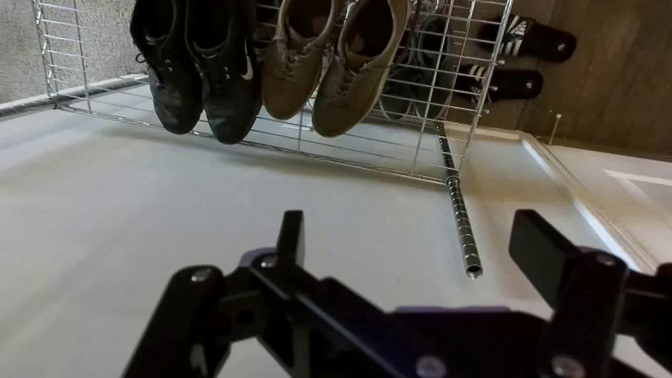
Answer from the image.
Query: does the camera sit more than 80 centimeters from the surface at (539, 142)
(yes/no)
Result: yes
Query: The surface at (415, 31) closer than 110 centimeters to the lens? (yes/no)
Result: yes
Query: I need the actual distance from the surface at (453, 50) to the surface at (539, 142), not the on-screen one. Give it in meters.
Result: 0.459 meters
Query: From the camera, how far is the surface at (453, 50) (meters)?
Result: 1.076 meters
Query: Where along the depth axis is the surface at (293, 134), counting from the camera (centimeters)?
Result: 97.6 centimeters
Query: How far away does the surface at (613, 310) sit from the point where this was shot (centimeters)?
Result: 8.9 centimeters
